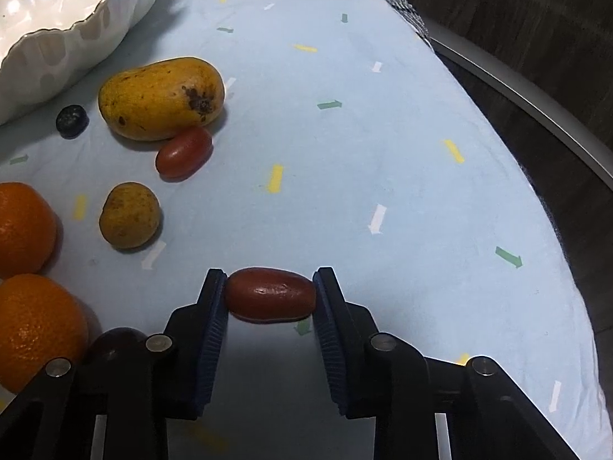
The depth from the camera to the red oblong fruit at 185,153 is 6.1 inches.
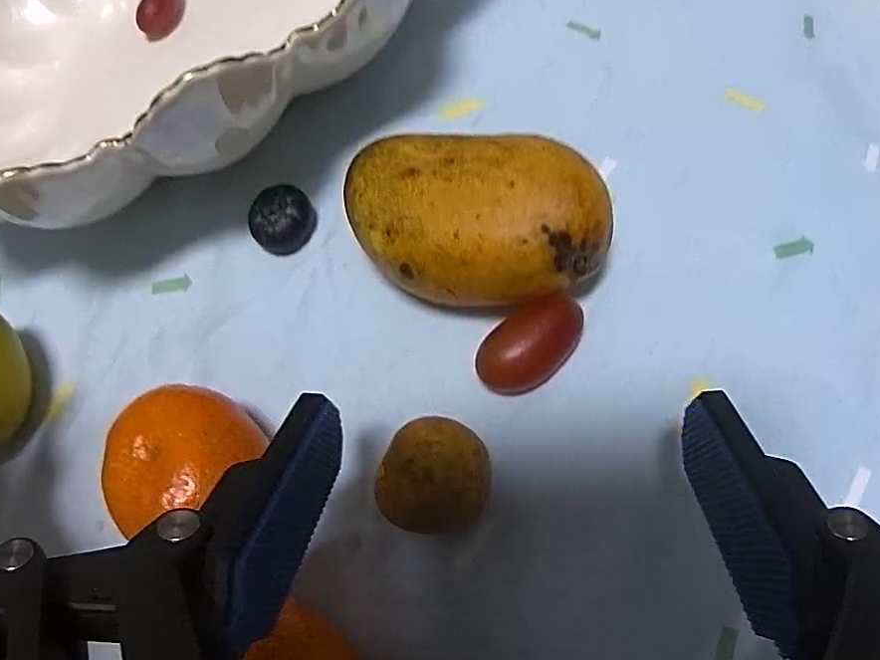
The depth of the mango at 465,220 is 5.6 inches.
